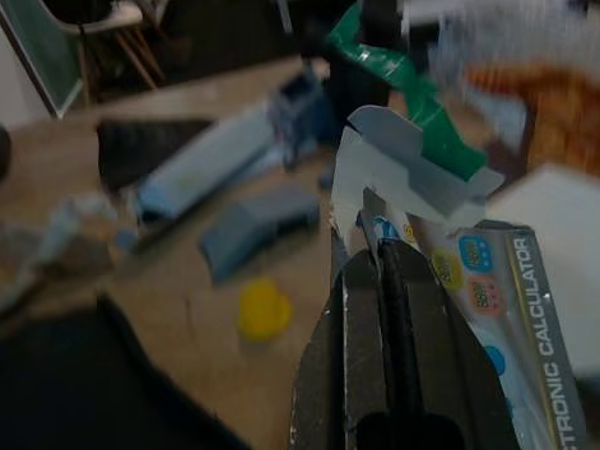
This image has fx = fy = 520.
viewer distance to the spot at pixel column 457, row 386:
6.9 cm
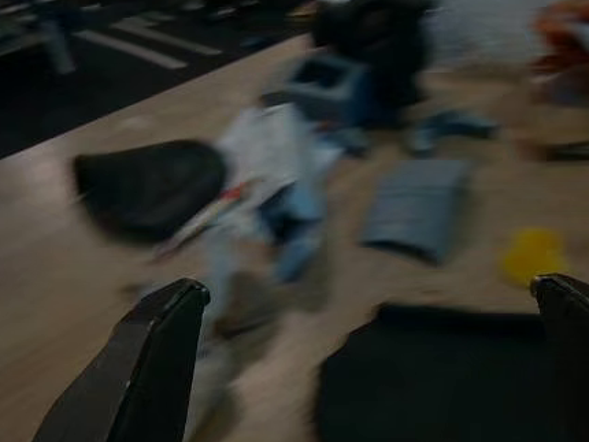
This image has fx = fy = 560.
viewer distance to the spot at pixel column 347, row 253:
31.4 cm
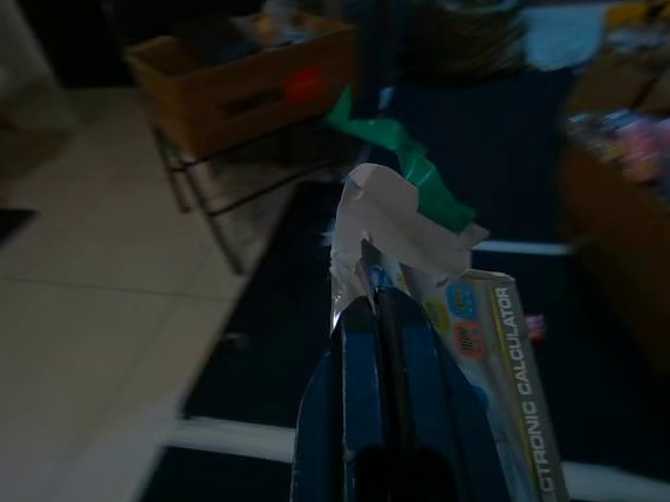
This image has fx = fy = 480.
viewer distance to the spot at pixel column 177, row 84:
87.8 cm
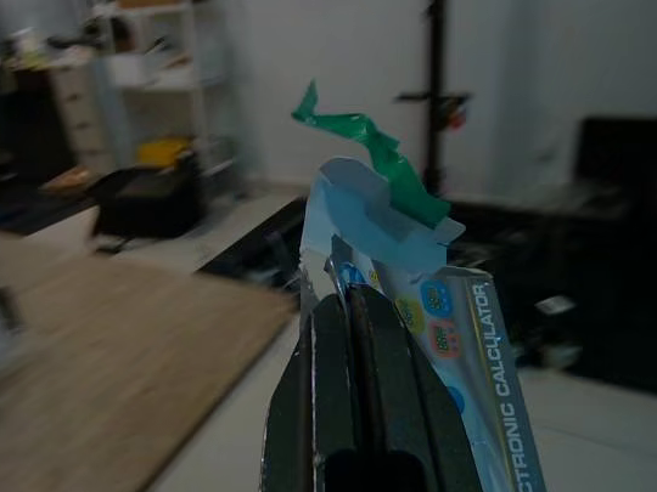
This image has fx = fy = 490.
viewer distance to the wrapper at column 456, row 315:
14.3 cm
